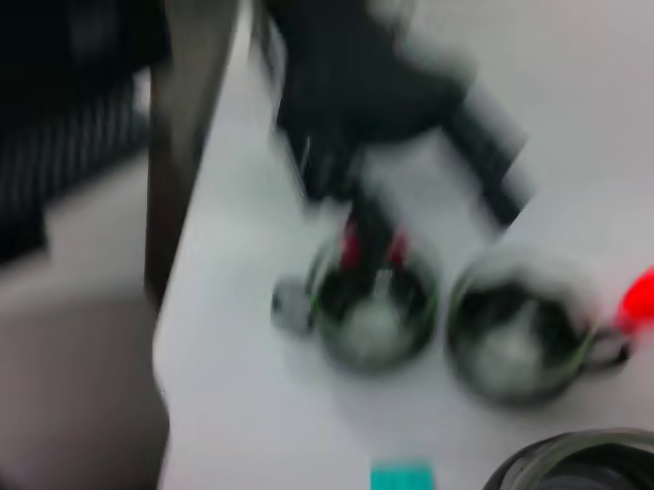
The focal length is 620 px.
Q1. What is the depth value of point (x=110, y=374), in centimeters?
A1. Roughly 73 centimeters

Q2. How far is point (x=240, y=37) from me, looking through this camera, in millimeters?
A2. Roughly 655 millimeters

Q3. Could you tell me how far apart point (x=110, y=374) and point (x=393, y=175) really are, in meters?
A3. Roughly 0.44 meters

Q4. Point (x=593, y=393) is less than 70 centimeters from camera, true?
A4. Yes

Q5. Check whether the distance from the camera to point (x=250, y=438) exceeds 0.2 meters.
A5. Yes

